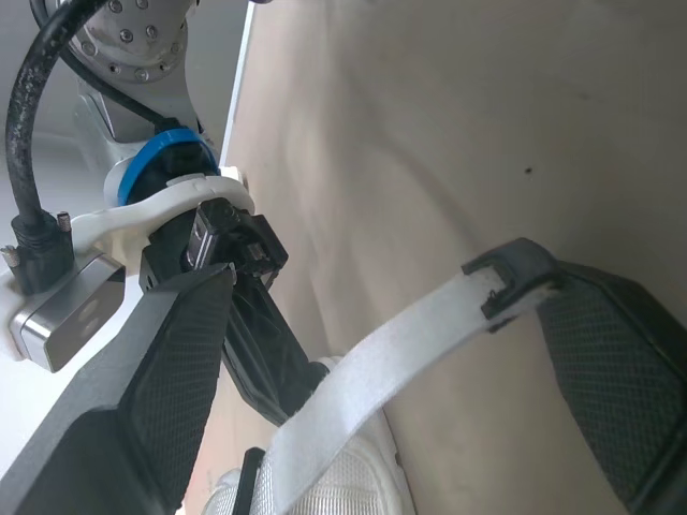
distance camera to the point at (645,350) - 6.3cm
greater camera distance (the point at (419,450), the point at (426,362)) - the point at (419,450)
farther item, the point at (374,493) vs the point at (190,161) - the point at (190,161)
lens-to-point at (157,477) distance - 6.3cm
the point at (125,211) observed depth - 17.6cm
